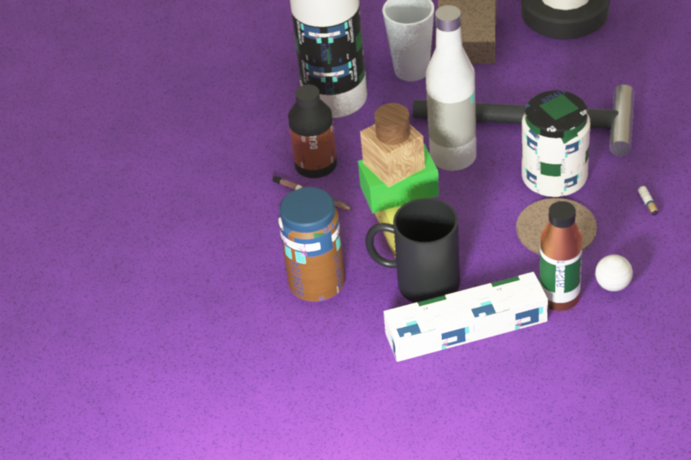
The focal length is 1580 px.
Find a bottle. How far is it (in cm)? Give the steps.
Location: (561, 257)
Opposite edges: (539, 255), (580, 257)
Span in the image = sqrt((580 - 539)**2 + (257 - 255)**2) = 41 px
Real span ~ 4.6 cm
Distance from the camera = focal length * real span / span in the image = 1580 * 4.6 / 41 = 177.3 cm
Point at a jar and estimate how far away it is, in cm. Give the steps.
Location: (555, 143)
Opposite edges: (522, 143), (588, 143)
Span in the image = 588 - 522 = 66 px
Real span ~ 8.0 cm
Distance from the camera = focal length * real span / span in the image = 1580 * 8.0 / 66 = 191.5 cm
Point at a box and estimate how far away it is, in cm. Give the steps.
Location: (466, 316)
Opposite edges: (387, 337), (545, 294)
Span in the image = sqrt((545 - 387)**2 + (337 - 294)**2) = 164 px
Real span ~ 18.8 cm
Distance from the camera = focal length * real span / span in the image = 1580 * 18.8 / 164 = 181.1 cm
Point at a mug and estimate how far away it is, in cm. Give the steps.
Location: (422, 260)
Opposite edges: (404, 204), (429, 299)
Span in the image = sqrt((429 - 404)**2 + (299 - 204)**2) = 98 px
Real span ~ 11.5 cm
Distance from the camera = focal length * real span / span in the image = 1580 * 11.5 / 98 = 185.4 cm
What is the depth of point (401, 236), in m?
1.80
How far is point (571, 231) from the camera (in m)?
1.76
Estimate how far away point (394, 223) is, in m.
1.82
